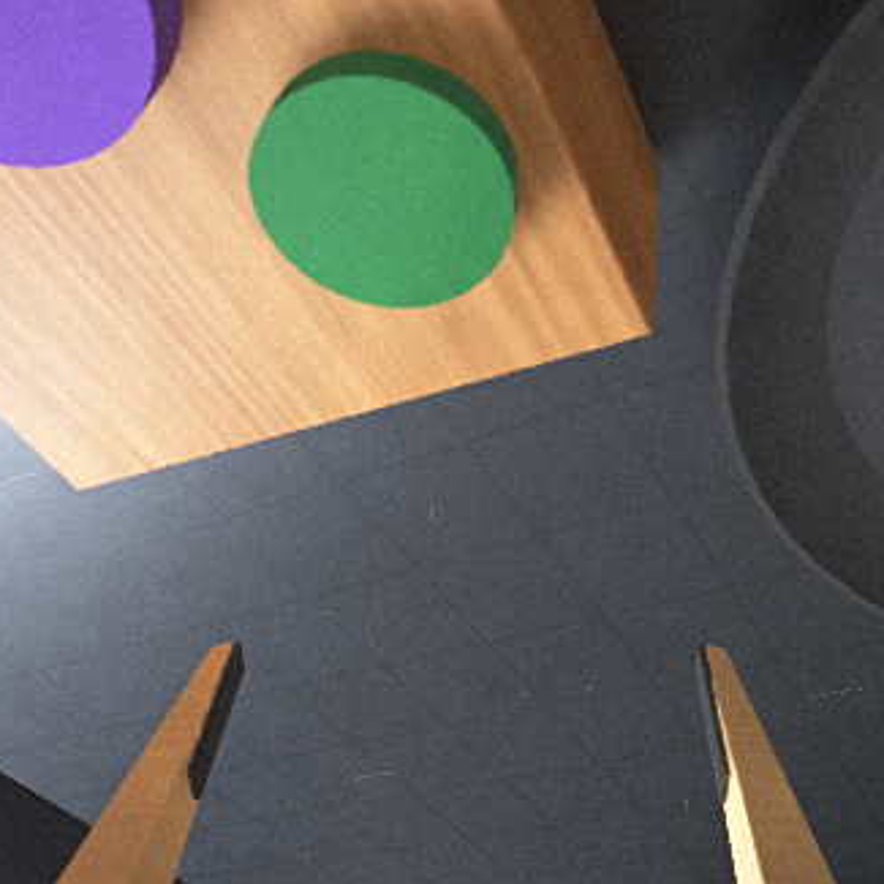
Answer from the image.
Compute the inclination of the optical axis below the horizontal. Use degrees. approx. 43°
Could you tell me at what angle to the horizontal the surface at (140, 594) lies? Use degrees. approx. 0°
